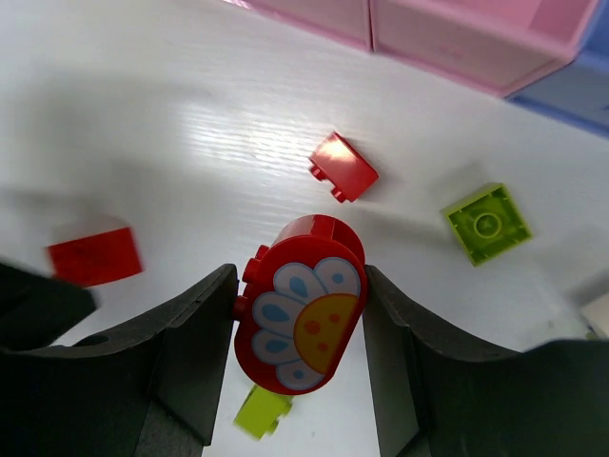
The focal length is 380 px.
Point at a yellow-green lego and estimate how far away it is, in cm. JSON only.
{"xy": [263, 407], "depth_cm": 21.5}
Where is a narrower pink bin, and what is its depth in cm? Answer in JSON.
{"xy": [496, 47], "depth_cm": 13.8}
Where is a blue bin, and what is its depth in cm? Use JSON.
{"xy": [572, 95], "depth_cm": 15.5}
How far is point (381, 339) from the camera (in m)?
0.105
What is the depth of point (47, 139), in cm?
24.7
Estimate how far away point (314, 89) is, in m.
0.213
